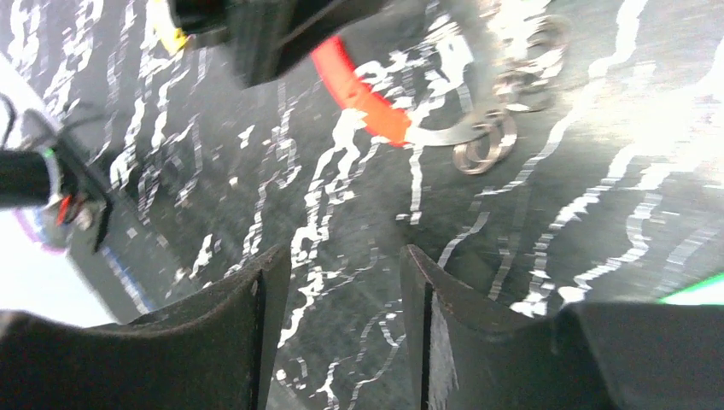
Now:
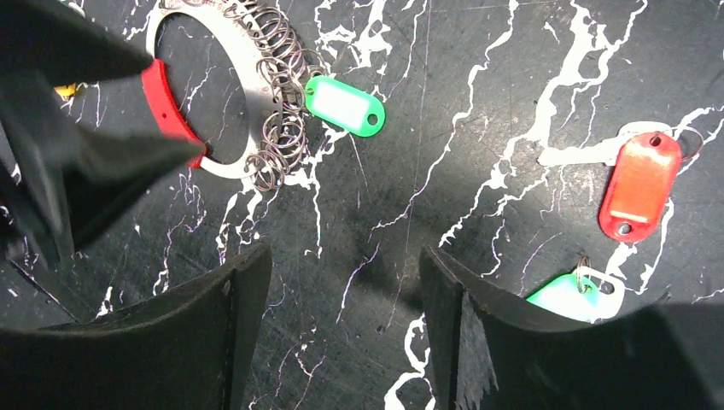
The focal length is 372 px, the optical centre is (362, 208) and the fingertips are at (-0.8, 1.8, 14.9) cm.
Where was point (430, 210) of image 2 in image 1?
[553, 178]
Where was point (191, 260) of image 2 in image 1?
[281, 215]
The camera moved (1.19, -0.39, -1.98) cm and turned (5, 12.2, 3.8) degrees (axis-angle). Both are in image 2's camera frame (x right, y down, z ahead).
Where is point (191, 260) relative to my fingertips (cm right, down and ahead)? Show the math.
Match in image 1: (281, 215)
Lens distortion: small
Corrected for the turn = (281, 215) rotated by (-5, -12.2, -3.8) degrees = (194, 258)
Parallax in x = 194 - 191 = 3 px, too small to triangulate
Depth: about 24.5 cm
Right of the camera = (x - centre x) * depth / focal length = (191 - 362) * 24.5 / 372 = -11.3 cm
Down from the camera = (y - centre y) * depth / focal length = (260 - 208) * 24.5 / 372 = 3.4 cm
From the fingertips = (right, down, depth) - fingertips = (-11.3, 3.4, 24.5) - (-0.8, 1.8, 14.9) = (-10.5, 1.6, 9.6) cm
Between the fingers? no
